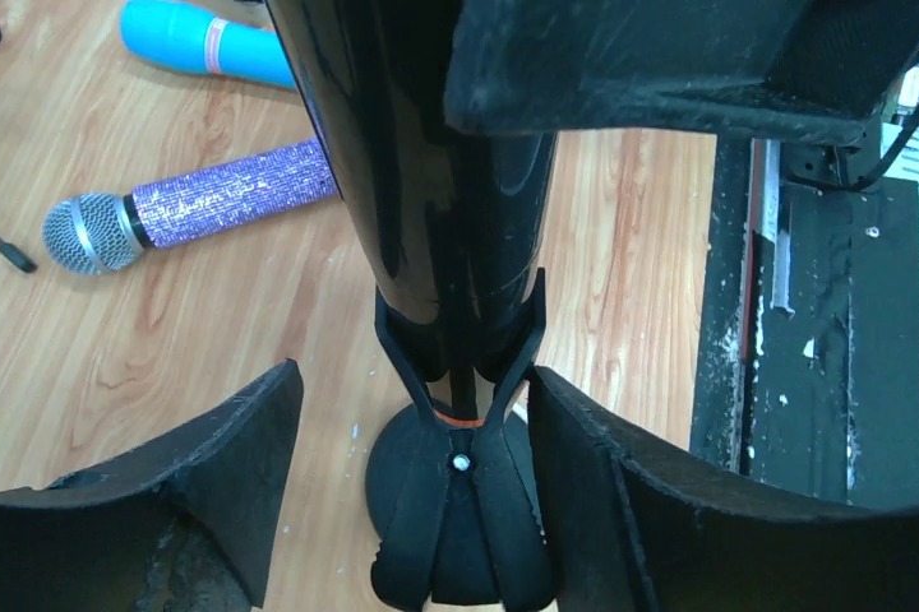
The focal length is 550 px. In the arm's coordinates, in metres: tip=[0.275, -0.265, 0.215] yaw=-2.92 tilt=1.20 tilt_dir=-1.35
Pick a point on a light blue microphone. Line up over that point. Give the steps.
Light blue microphone: pixel (175, 35)
Where the gripper would land: (411, 375)
Offset right in the image ≈ -0.164 m
Offset up in the image ≈ 0.264 m
Image right, in the arm's axes = (cos(yaw), sin(yaw)) = (cos(-2.92), sin(-2.92)) = (-0.976, -0.220)
Image up, in the arm's axes = (-sin(yaw), cos(yaw)) = (0.220, -0.976)
Move = offset right × image right + offset up × image up = -0.164 × (-0.976, -0.220) + 0.264 × (0.220, -0.976) = (0.218, -0.222) m
New position = tip + move = (0.275, -0.265) + (0.218, -0.222) = (0.493, -0.487) m
Distance to move = √(0.218² + (-0.222)²) = 0.311 m
Lined up before the move (within 0.02 m)? 0.311 ≥ 0.02, so no
